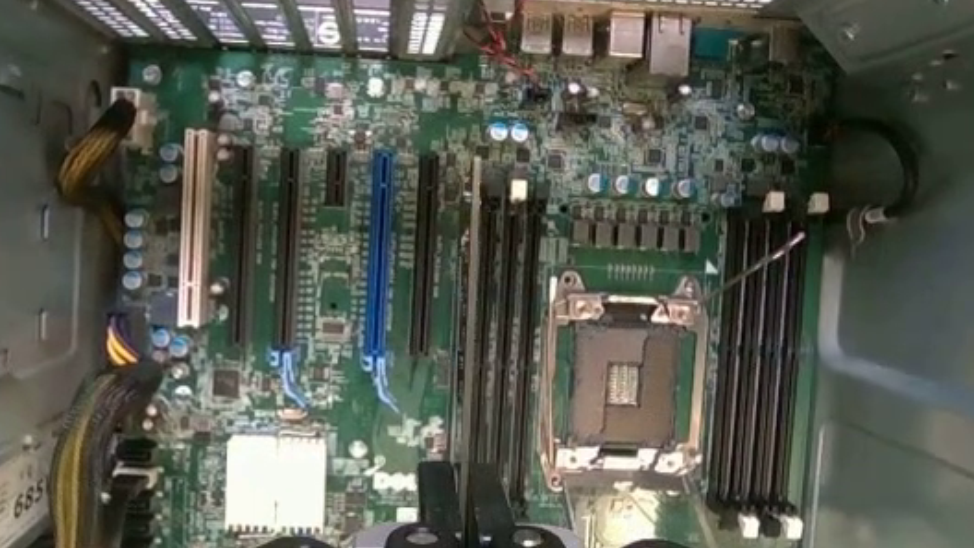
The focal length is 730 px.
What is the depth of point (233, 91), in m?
0.33
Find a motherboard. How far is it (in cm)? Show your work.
Position in the image: (393, 266)
Edge pixels: (118, 306), (814, 306)
Apparent size = 814 - 118 = 696 px
Actual size ~ 32.2 cm
Distance from the camera = focal length * actual size / apparent size = 730 * 32.2 / 696 = 33.8 cm
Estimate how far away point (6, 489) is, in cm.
25.1
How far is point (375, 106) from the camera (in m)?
0.33
